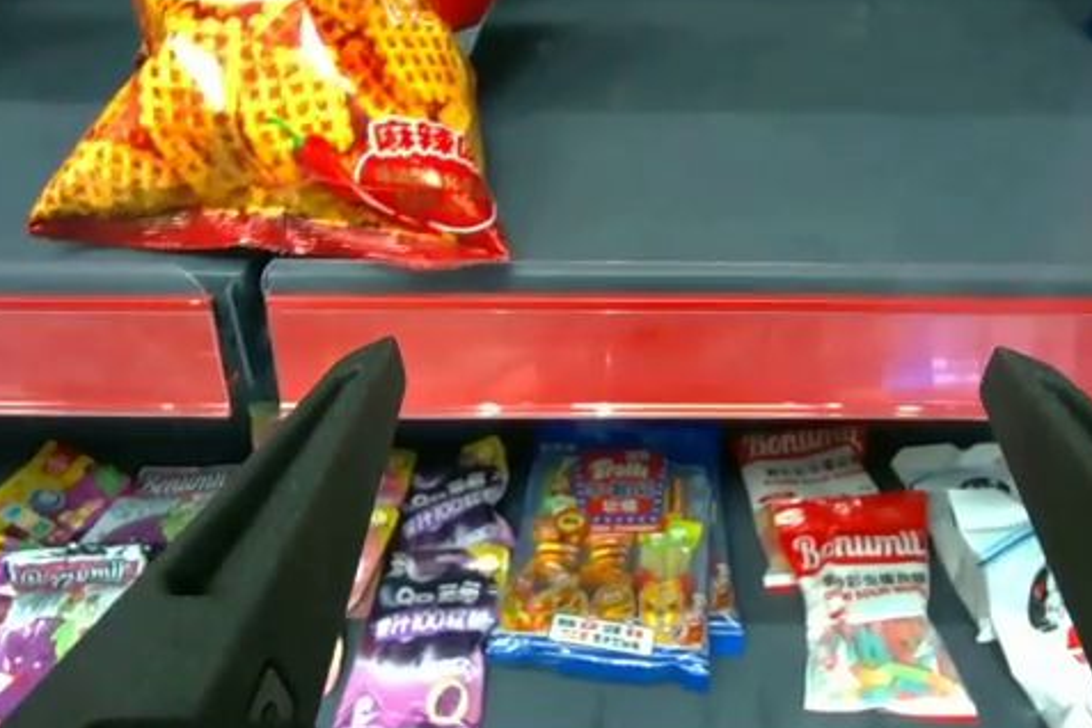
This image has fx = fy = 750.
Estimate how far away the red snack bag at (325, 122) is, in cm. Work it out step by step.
Physical size ≈ 11.0 cm
Edges: (97, 122), (477, 122)
Apparent size = 477 − 97 = 380 px
Distance = focal length × physical size / apparent size = 750 × 11.0 / 380 = 21.7 cm
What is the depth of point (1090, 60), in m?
0.362
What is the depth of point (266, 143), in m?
0.214
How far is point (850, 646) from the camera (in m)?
0.533
